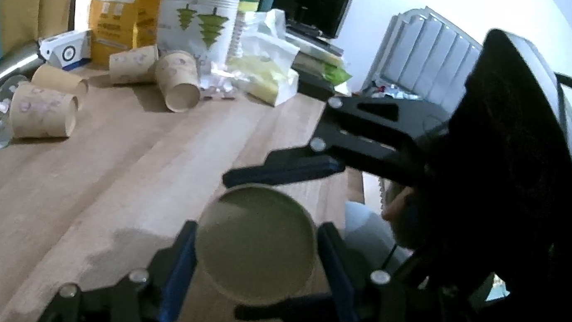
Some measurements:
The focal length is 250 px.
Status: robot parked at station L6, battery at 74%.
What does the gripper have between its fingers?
It has a round, brownish object that looks like the end of a paper cup.
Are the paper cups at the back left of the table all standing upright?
No, at least one of them is tipped over on its side.
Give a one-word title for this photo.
Gripping
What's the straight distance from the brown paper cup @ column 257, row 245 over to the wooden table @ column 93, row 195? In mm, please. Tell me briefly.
Best guess: 192 millimetres.
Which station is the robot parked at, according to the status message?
Station L6
